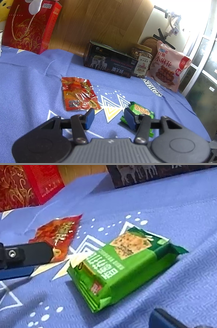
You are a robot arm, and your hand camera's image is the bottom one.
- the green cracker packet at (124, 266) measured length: 73 mm
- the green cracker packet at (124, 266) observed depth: 185 mm
